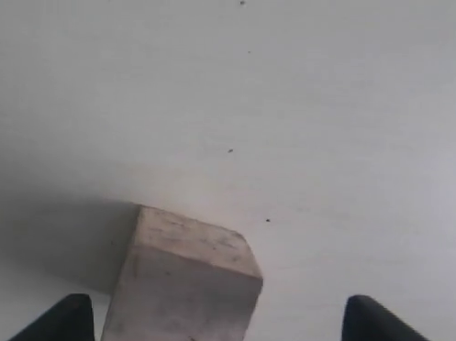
To center the turned cube on the tool axis, the gripper moves 0.8 cm to the left and 0.4 cm up.
The axial distance from the jaws to the turned cube is 0.6 cm.
